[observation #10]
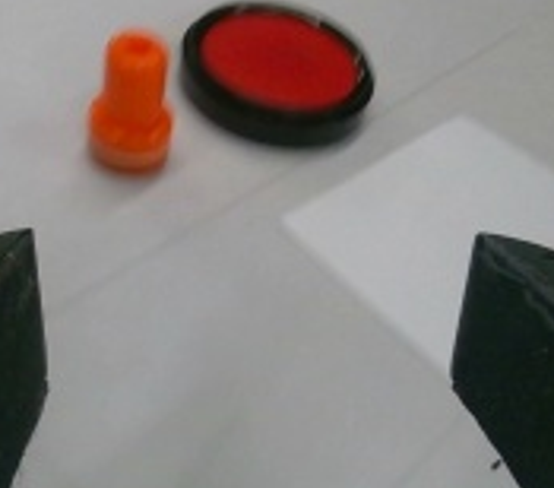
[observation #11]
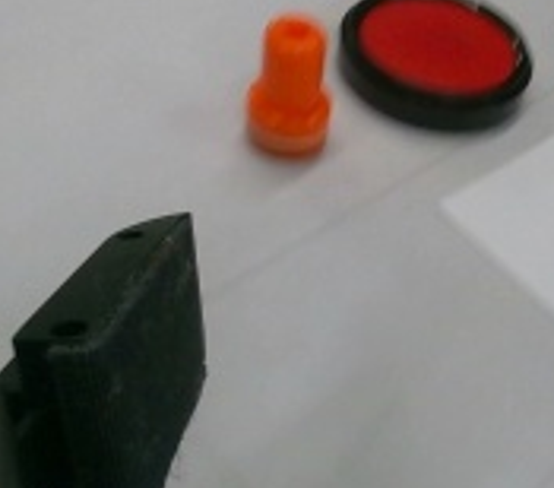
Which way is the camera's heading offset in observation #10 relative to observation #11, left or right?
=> Right
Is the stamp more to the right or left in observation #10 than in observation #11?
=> Left
